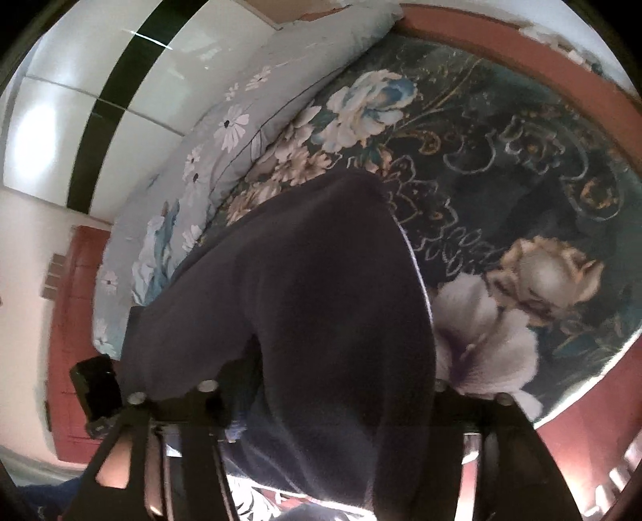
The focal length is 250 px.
Input: So is the point at (254,160) further from the camera than 0.97 m, would you say? Reply YES or NO.
Output: NO
Input: What distance separates the point at (393,155) from the camera? Reply in plain English.
Output: 0.277 m, roughly.
Input: Tell me which of the point at (295,163) and the point at (473,142) sits nearer to the lens. Reply in plain English.
Output: Should be the point at (473,142).
Input: Depth-wise, the point at (115,266) or the point at (360,130): which comes first? Reply in plain English.
Output: The point at (360,130) is nearer.
Input: Estimate the camera's range to the point at (342,237). Reply in plain English.
Output: The point at (342,237) sits about 0.120 m away.
Input: what's the real distance the point at (360,130) to the point at (473,142)
Reply in plain English.
Output: About 0.176 m apart.
Input: Length of the straight line joining the point at (115,266) and the point at (254,160)? Reply in plain English.
Output: They're about 1.281 m apart.
